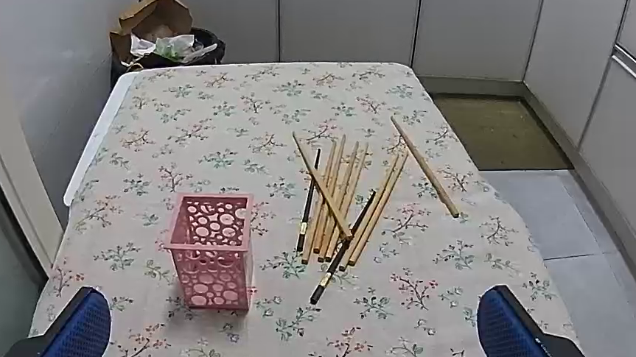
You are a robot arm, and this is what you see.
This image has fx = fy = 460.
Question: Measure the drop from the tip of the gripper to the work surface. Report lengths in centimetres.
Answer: about 29.6 cm

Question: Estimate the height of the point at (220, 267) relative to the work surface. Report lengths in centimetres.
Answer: about 6.6 cm

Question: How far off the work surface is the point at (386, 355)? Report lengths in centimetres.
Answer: about 0.0 cm

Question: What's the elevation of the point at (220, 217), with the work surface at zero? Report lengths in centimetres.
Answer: about 6.7 cm

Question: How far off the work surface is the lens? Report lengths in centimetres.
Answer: about 40.5 cm

